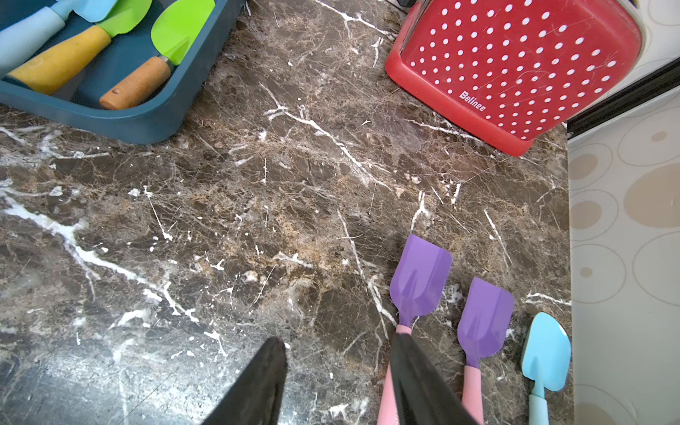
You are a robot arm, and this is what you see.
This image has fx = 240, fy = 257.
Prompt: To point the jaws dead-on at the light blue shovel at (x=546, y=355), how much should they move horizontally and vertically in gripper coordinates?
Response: Right: 27.6 centimetres, down: 21.4 centimetres

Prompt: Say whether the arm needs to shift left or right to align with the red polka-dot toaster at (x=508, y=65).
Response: Right

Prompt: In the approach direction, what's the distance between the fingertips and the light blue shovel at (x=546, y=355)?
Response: 14.3 centimetres

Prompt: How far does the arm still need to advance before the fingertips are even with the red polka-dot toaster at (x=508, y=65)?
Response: 29.0 centimetres

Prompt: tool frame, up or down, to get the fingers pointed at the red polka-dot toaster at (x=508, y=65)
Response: Up

